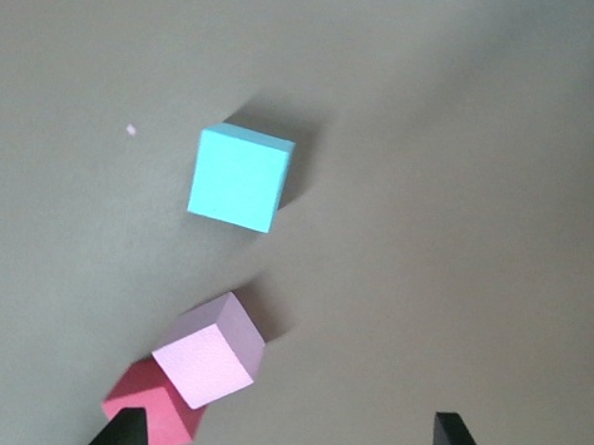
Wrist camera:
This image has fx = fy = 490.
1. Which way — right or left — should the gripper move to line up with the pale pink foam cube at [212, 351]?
left
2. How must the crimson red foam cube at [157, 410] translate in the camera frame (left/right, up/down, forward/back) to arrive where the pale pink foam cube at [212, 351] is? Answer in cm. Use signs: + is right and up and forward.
5.2, 5.5, -2.7
